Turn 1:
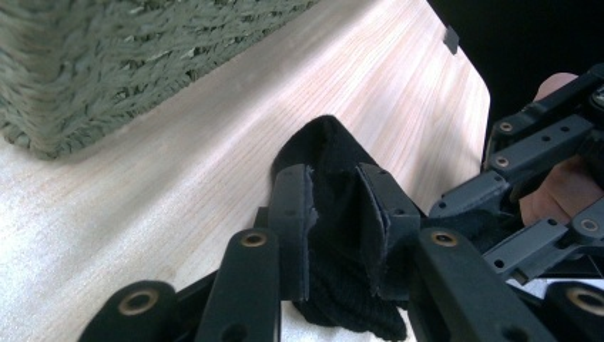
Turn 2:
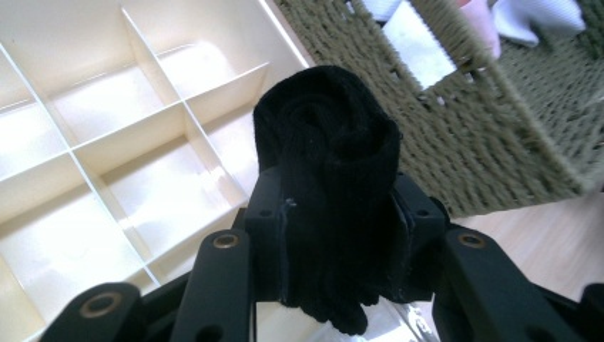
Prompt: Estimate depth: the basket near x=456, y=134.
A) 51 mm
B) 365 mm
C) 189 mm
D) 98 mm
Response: C

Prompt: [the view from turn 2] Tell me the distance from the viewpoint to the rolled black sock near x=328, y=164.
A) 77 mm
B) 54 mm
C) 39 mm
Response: A

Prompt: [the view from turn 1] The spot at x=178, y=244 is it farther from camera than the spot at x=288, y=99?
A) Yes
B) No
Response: B

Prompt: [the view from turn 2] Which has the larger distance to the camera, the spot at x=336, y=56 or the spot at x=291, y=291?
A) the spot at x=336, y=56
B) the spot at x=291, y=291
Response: A

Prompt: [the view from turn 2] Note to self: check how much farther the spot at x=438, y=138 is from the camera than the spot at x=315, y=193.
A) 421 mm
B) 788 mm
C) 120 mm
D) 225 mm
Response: C

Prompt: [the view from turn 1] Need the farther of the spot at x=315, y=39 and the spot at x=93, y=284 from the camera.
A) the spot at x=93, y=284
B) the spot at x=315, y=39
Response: B

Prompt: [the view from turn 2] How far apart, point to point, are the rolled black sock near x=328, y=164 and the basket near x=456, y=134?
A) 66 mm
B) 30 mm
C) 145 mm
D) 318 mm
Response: C

